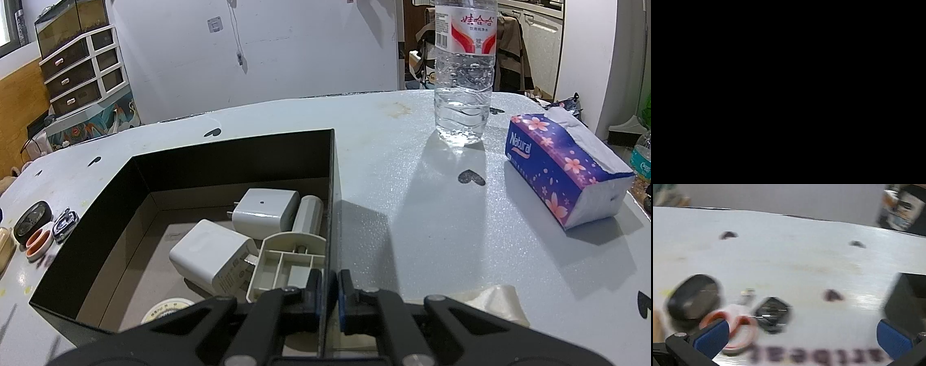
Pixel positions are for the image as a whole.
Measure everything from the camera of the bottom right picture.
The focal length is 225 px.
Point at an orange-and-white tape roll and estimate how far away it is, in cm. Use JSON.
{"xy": [734, 327], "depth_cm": 23.7}
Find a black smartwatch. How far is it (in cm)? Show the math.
Position in the image: (772, 314)
Edges: (759, 304), (786, 324)
Apparent span = √((786 - 759)² + (324 - 304)²) = 34 px
Real span ≈ 4.1 cm
Distance = focal length × real span / apparent span = 225 × 4.1 / 34 = 27.1 cm
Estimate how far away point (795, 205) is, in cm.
112.9
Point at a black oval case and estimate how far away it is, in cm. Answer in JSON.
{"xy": [694, 297], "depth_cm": 23.1}
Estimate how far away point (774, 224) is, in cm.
45.0
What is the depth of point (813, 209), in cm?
114.7
